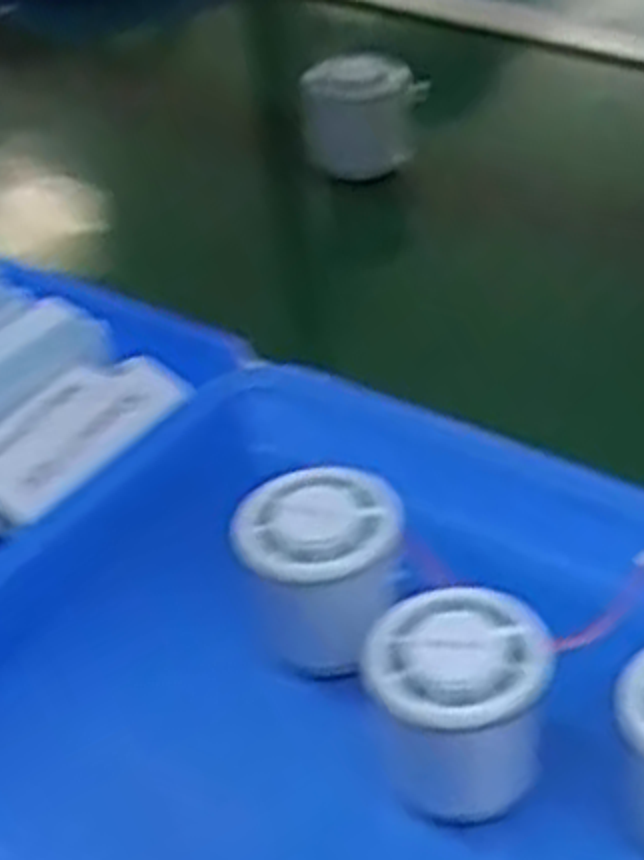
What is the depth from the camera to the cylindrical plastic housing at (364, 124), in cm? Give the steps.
Opposite edges: (298, 85), (429, 85)
Actual span parallel to the image plane ~ 7.9 cm
Span in pixels = 429 - 298 = 131 px
Focal length ~ 1370 px
Distance = focal length * actual span / span in pixels = 1370 * 7.9 / 131 = 82.6 cm
